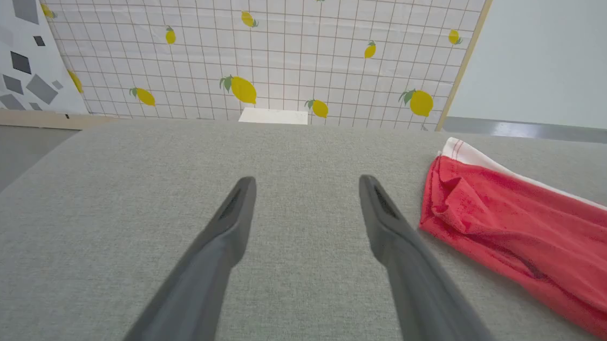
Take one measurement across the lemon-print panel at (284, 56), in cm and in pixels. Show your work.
True size ≈ 124.0 cm
Endpoints: (61, 56), (467, 56)
Apparent size = 467 - 61 = 406 px
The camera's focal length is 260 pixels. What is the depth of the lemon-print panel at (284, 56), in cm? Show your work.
Distance from the camera = focal length × true size / apparent size = 260 × 124.0 / 406 = 79.4 cm
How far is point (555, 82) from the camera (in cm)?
97.7
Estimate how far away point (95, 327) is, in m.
0.160
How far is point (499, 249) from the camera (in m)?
0.192
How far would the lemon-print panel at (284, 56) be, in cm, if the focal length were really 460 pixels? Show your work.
Distance from the camera = focal length × true size / apparent size = 460 × 124.0 / 406 = 140.5 cm
